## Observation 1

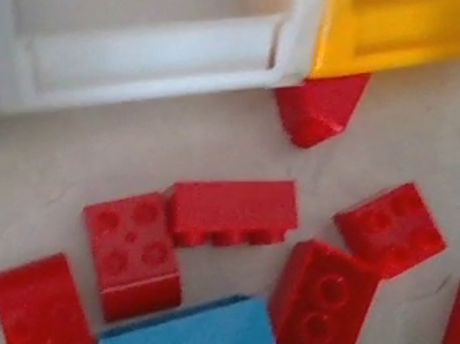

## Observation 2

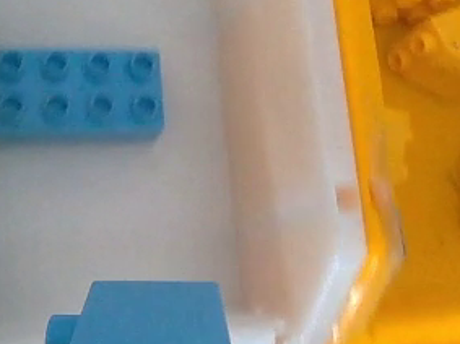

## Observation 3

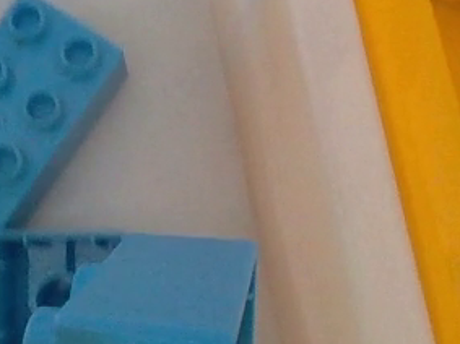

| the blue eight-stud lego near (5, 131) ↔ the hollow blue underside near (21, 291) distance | 4 centimeters |
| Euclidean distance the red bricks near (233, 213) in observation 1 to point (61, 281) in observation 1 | 7 centimeters |
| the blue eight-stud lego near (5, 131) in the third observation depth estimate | 15 centimeters |
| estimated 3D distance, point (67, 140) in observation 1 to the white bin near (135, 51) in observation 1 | 6 centimeters |
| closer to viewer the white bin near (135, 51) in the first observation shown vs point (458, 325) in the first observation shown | the white bin near (135, 51) in the first observation shown |
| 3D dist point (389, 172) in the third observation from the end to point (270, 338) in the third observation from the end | 10 centimeters |
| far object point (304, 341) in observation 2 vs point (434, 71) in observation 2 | point (434, 71) in observation 2 |
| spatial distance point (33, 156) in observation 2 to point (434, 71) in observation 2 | 17 centimeters |
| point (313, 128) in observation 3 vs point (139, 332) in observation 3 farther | point (313, 128) in observation 3 |
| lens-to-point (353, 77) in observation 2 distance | 20 centimeters |
